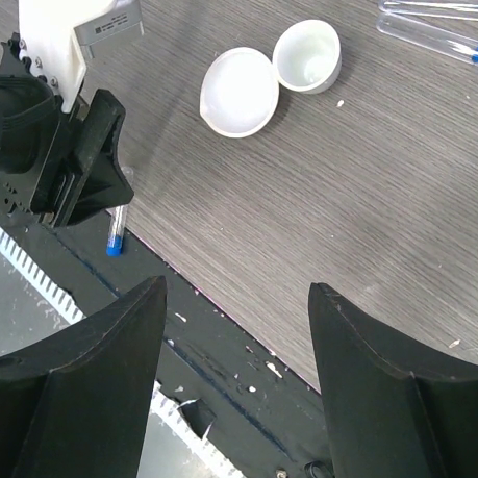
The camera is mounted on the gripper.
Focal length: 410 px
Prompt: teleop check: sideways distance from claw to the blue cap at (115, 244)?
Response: 4.6 in left

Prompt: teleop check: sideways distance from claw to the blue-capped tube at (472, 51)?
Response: 5.8 in right

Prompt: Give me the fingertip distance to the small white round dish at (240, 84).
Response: About 8.4 in

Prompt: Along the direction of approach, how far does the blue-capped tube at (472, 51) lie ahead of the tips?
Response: About 6.9 in

